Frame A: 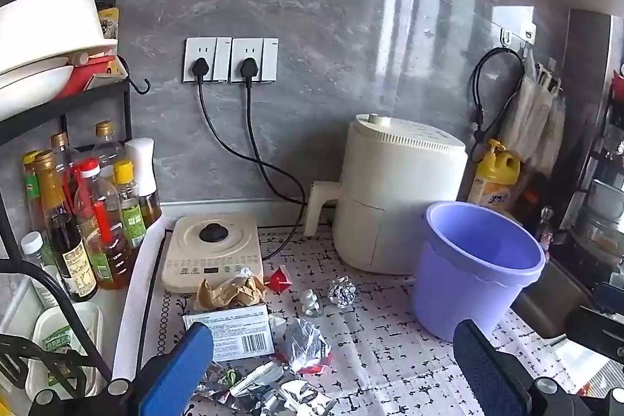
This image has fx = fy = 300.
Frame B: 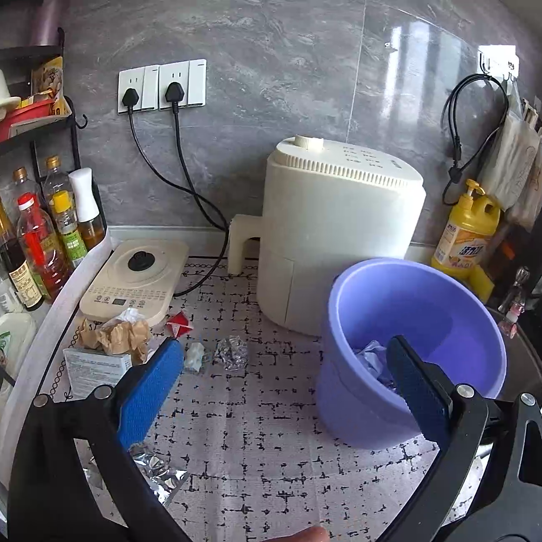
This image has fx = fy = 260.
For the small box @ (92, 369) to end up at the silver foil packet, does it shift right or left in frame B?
right

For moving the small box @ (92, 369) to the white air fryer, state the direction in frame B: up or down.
up

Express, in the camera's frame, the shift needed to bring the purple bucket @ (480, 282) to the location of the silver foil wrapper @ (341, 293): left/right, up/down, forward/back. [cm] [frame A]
16.7cm left, 3.0cm down and 11.9cm forward

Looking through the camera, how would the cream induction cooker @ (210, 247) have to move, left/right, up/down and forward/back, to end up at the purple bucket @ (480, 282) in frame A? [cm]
39.9cm right, 3.9cm down and 17.4cm back

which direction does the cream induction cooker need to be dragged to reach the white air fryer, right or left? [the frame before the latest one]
right

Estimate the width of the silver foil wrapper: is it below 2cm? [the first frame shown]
no

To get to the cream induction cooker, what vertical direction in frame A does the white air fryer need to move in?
down

